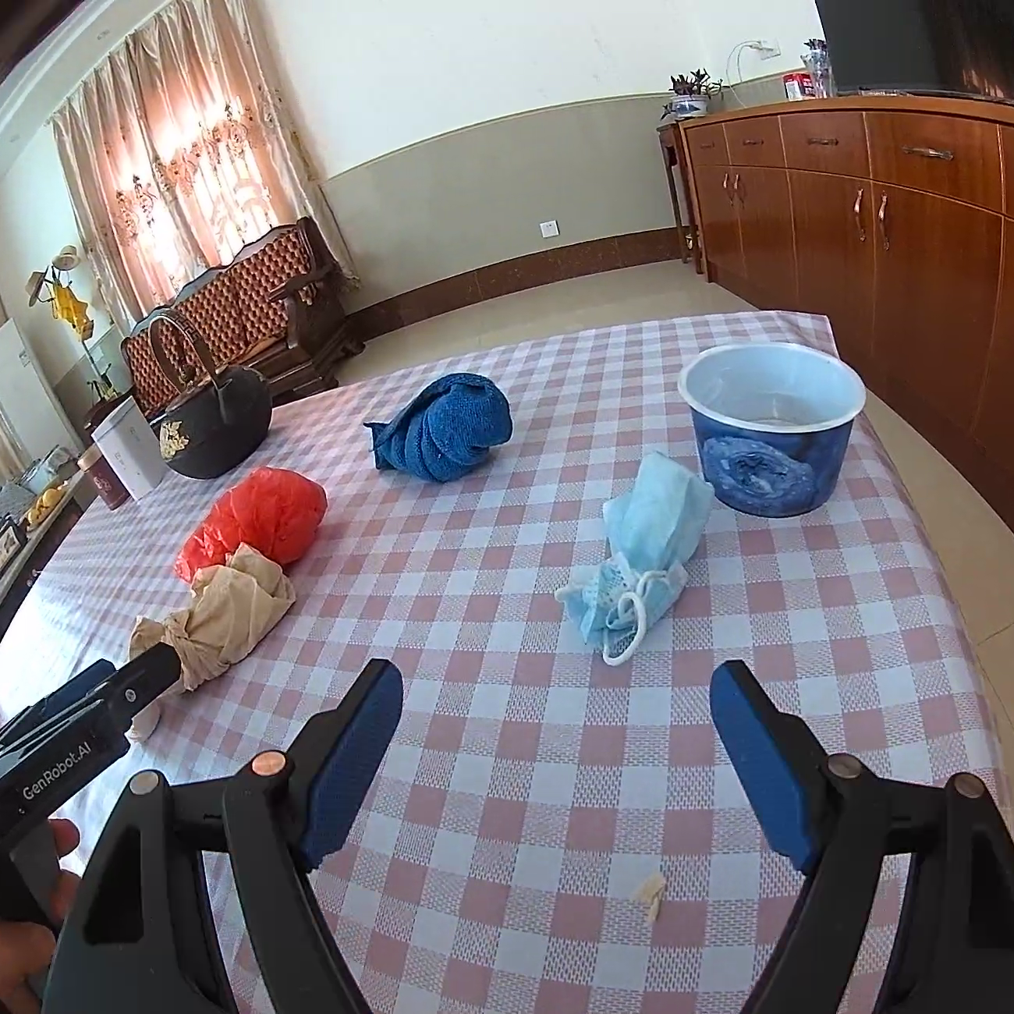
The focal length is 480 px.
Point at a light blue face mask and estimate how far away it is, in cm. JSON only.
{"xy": [655, 526], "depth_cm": 16.1}
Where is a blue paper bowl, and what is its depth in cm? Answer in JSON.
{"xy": [776, 409], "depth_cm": 22.7}
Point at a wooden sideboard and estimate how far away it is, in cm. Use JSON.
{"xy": [923, 265], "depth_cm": 62.6}
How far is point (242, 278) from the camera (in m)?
1.894
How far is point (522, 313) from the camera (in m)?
2.028
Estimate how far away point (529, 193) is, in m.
1.976
